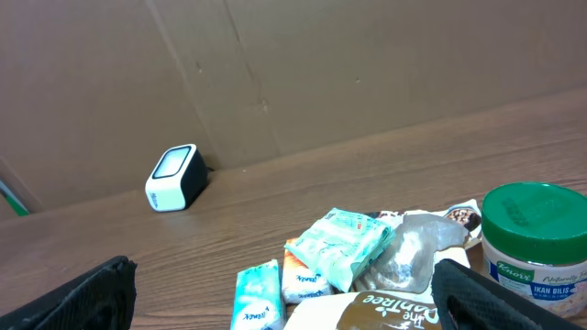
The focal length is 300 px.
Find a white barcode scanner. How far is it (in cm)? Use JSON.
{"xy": [176, 179], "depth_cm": 55.5}
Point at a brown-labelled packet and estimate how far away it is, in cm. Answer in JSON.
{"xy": [385, 310], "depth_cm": 19.6}
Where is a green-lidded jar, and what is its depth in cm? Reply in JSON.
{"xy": [534, 243], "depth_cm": 19.6}
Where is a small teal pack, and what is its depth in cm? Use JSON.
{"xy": [255, 293], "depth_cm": 30.0}
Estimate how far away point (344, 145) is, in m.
0.61
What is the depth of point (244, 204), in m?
0.52
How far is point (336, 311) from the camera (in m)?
0.21
